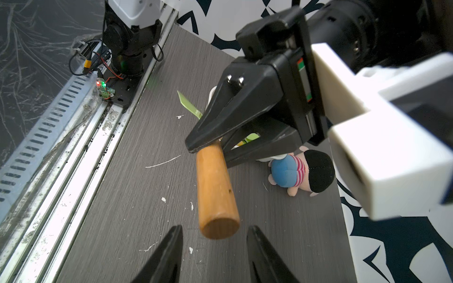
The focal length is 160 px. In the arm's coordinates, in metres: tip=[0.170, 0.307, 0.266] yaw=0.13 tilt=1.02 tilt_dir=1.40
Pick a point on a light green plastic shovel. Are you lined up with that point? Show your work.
Light green plastic shovel: at (215, 186)
Going straight down, the gripper lands at: (219, 233)
Gap right in the image ≈ -0.008 m
Gap up in the image ≈ 0.023 m
Image right, in the arm's axes = (cos(yaw), sin(yaw)) = (cos(0.13), sin(0.13)) = (0.992, 0.130)
Image up, in the arm's axes = (-sin(yaw), cos(yaw)) = (-0.130, 0.992)
Move = gap right × image right + gap up × image up = -0.008 × (0.992, 0.130) + 0.023 × (-0.130, 0.992) = (-0.011, 0.022) m
New position = tip + move = (0.170, 0.307) + (-0.011, 0.022) = (0.159, 0.329) m
Length of the move = √((-0.011)² + 0.022²) = 0.025 m
Lined up (within 0.02 m)? 0.025 ≥ 0.02, so no
